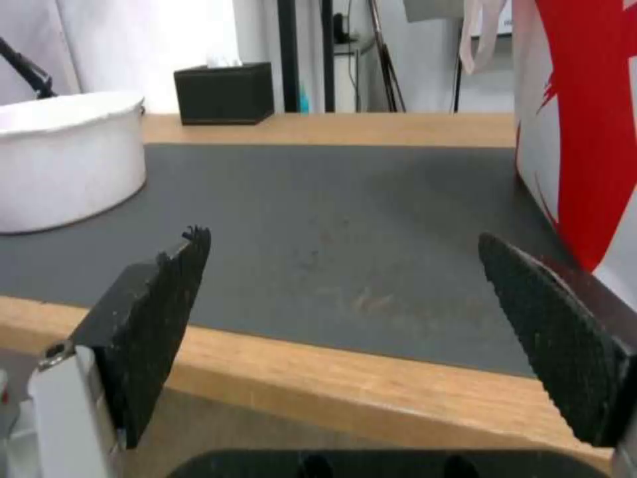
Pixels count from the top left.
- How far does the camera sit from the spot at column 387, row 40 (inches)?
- Approximately 107.5in.
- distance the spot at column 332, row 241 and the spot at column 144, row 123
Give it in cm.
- My estimate is 73.4cm.
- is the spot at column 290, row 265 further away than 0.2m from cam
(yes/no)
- Yes
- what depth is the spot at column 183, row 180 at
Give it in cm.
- About 49.0cm.
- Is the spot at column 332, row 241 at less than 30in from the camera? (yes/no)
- Yes
